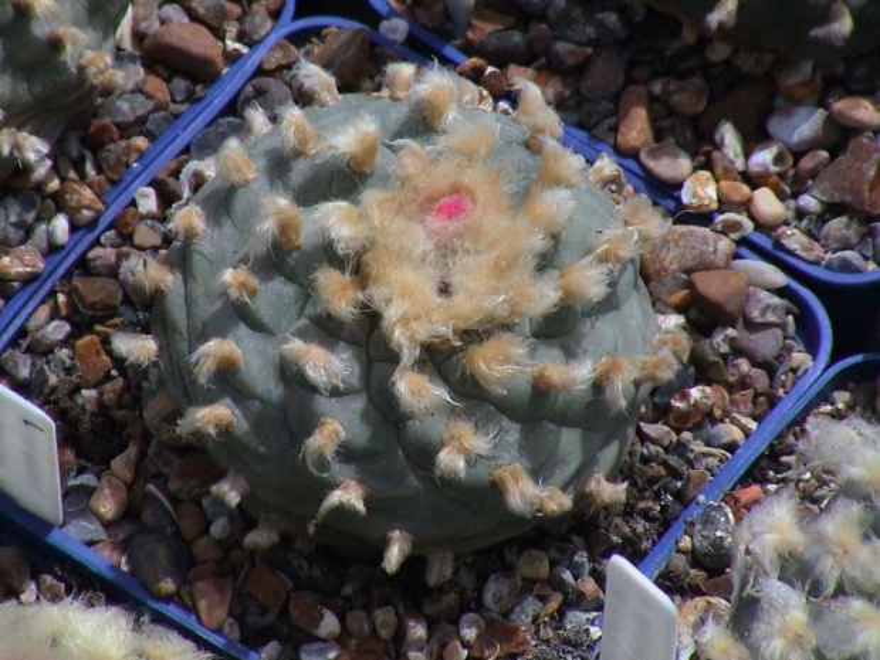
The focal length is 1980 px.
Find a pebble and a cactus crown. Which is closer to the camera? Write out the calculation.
Pebble: pixel (687, 251), depth ≈ 33.8 cm
Cactus crown: pixel (409, 320), depth ≈ 26.6 cm
Depths: 26.6 < 33.8
Closer to the camera: cactus crown
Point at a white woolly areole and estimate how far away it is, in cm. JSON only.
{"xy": [317, 364], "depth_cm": 26.7}
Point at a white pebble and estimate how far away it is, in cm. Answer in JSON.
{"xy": [760, 273], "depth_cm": 33.7}
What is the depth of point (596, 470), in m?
0.291
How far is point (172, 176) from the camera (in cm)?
33.9
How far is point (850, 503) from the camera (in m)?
0.275
